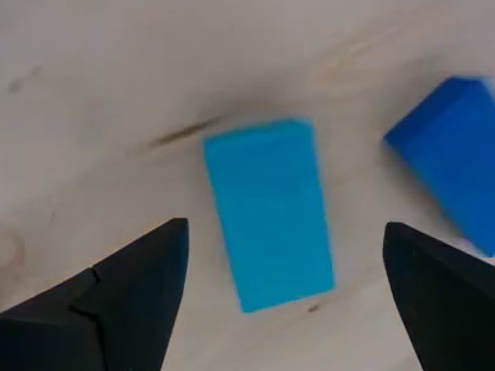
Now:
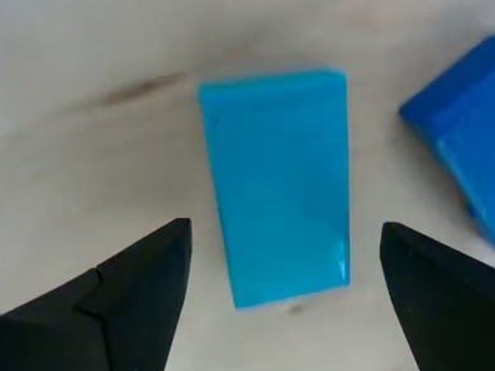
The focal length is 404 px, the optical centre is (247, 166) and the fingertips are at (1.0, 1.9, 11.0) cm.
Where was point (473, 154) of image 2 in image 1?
[442, 169]
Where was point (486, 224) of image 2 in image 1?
[460, 227]
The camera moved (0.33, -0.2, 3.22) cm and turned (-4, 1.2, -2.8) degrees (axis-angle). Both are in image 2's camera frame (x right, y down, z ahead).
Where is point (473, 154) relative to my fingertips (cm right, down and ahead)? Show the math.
Same point in image 1: (442, 169)
Lens distortion: small
With the camera's turn undone = (442, 169) rotated by (4, -1.2, 2.8) degrees = (432, 150)
Disparity in x = 432 - 473 = -41 px
Pixels from centre = 432 - 247 = 185 px
Depth = (focal length × move right - pixels from centre × move ahead) / disparity = (404 × 0.33 - 185 × 3.22) / (-41) = (133.32 - 595.7) / (-41) = -462.38 / (-41) = 11.3 cm
Right of the camera = (x - centre x) × depth / focal length = (473 - 247) × 11.3 / 404 = 6.3 cm
Down from the camera = (y - centre y) × depth / focal length = (154 - 166) × 11.3 / 404 = -0.3 cm
From the fingertips = (right, down, depth) - fingertips = (6.3, -0.3, 11.3) - (1.0, 1.9, 11.0) = (5.3, -2.2, 0.3) cm
If I closed now, would that point be between the fingertips? no
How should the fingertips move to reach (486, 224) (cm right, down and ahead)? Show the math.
Same point in image 1: (460, 227)
Lens distortion: small
With the camera's turn undone = (460, 227) rotated by (4, -1.2, 2.8) degrees = (445, 208)
Disparity in x = 445 - 486 = -41 px
Pixels from centre = 445 - 247 = 198 px
Depth = (focal length × move right - pixels from centre × move ahead) / disparity = (404 × 0.33 - 198 × 3.22) / (-41) = (133.32 - 637.56) / (-41) = -504.24 / (-41) = 12.3 cm
Right of the camera = (x - centre x) × depth / focal length = (486 - 247) × 12.3 / 404 = 7.3 cm
Down from the camera = (y - centre y) × depth / focal length = (224 - 166) × 12.3 / 404 = 1.8 cm
From the fingertips = (right, down, depth) - fingertips = (7.3, 1.8, 12.3) - (1.0, 1.9, 11.0) = (6.3, -0.1, 1.3) cm
If I closed now, would that point be between the fingertips? no
